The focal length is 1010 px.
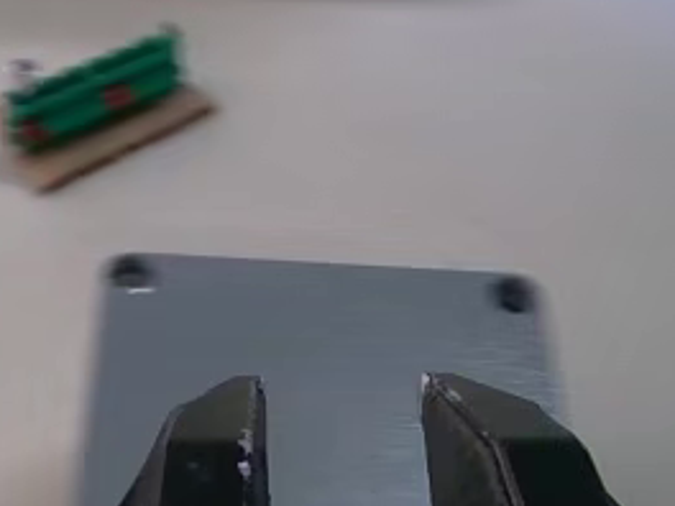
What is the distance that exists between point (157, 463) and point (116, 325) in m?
0.081

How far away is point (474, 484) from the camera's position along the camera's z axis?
0.258 feet

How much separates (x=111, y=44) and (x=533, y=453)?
0.228 m

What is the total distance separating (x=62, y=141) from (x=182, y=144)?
3.0cm

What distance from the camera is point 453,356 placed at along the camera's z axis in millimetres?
158

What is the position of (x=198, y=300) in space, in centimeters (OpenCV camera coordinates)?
(-2.2, 0.7, 15.6)

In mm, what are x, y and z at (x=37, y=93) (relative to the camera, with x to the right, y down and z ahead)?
(-71, -37, 236)

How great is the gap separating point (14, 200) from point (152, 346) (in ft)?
0.345

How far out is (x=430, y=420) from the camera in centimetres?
9.4

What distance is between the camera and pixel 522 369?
0.523 feet

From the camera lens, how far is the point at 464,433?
0.269 ft

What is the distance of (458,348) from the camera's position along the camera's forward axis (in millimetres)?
159

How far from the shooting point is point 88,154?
0.245 meters

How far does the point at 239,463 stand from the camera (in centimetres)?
7.3

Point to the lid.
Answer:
[310, 407]
